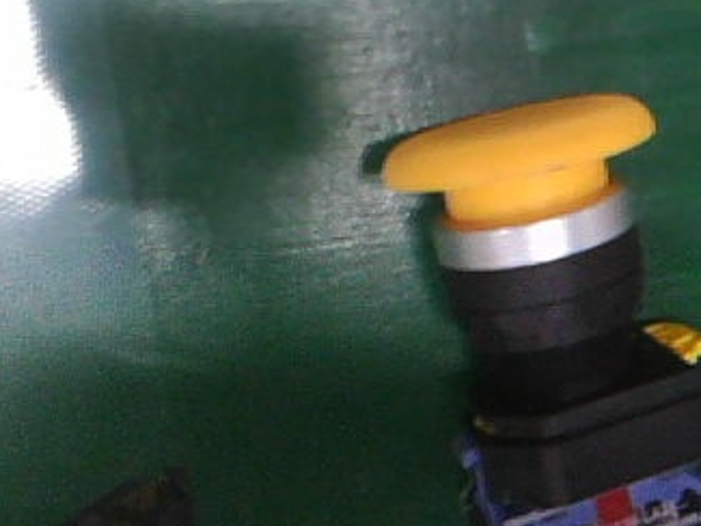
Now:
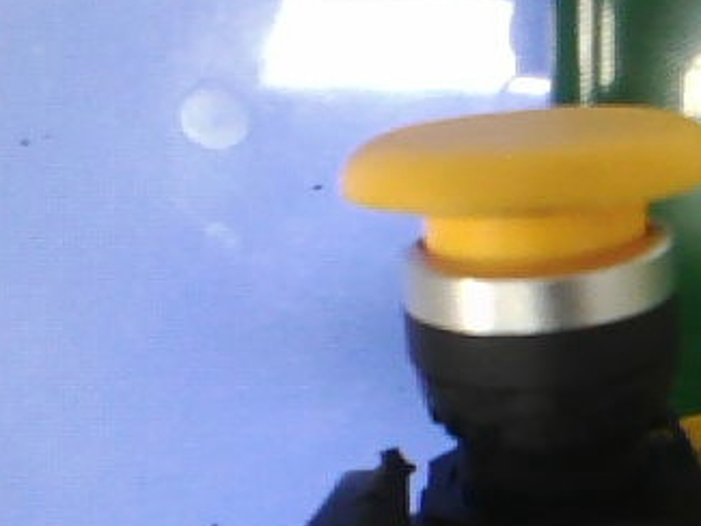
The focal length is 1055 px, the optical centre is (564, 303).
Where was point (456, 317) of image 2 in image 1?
moved
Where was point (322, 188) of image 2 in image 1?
out of view
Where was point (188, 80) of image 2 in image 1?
out of view
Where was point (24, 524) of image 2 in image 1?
out of view
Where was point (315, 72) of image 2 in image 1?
out of view
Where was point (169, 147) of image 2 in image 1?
out of view
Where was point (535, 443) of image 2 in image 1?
moved
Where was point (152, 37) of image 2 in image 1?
out of view
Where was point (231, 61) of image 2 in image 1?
out of view
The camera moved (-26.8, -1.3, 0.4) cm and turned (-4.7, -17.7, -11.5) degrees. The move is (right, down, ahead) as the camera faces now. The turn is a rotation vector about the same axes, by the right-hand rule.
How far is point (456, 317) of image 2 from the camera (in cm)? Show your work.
In image 1: it moved, so can't triangulate
Estimated depth: about 10.7 cm
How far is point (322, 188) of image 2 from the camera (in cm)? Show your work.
In image 1: out of view, so can't triangulate
Estimated depth: about 24.8 cm
